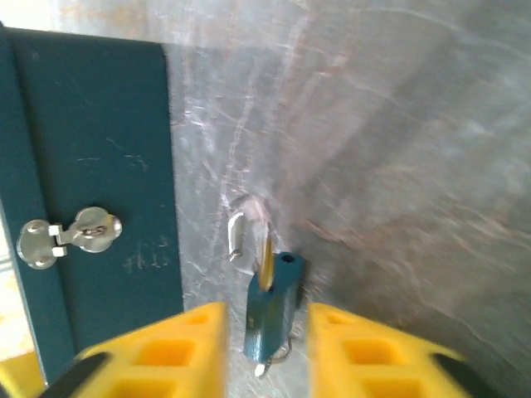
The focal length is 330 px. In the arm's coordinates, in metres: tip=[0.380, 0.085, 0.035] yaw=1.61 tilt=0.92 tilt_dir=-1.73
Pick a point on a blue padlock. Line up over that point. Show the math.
Blue padlock: at (274, 303)
Where the gripper would land: (273, 316)
Gap right in the image ≈ -0.002 m
Gap up in the image ≈ 0.003 m
Image right, in the arm's axes = (cos(yaw), sin(yaw)) = (cos(1.61), sin(1.61)) = (-0.039, 0.999)
Image up, in the arm's axes = (-sin(yaw), cos(yaw)) = (-0.999, -0.039)
Move = gap right · image right + gap up · image up = -0.002 · (-0.039, 0.999) + 0.003 · (-0.999, -0.039) = (-0.003, -0.002) m
New position = tip + move = (0.380, 0.085) + (-0.003, -0.002) = (0.377, 0.083) m
Length of the move = √((-0.003)² + (-0.002)²) = 0.004 m
Lined up before moving (within 0.02 m)? 0.004 < 0.02, so yes
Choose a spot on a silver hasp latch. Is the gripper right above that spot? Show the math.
Silver hasp latch: at (70, 236)
Where the gripper would land: (273, 316)
Gap right in the image ≈ -0.098 m
Gap up in the image ≈ 0.002 m
Image right, in the arm's axes = (cos(yaw), sin(yaw)) = (cos(1.61), sin(1.61)) = (-0.039, 0.999)
Image up, in the arm's axes = (-sin(yaw), cos(yaw)) = (-0.999, -0.039)
Move = gap right · image right + gap up · image up = -0.098 · (-0.039, 0.999) + 0.002 · (-0.999, -0.039) = (0.002, -0.098) m
New position = tip + move = (0.380, 0.085) + (0.002, -0.098) = (0.382, -0.013) m
Length of the move = √(0.002² + (-0.098)²) = 0.098 m
Lined up (within 0.02 m)? 0.098 ≥ 0.02, so no
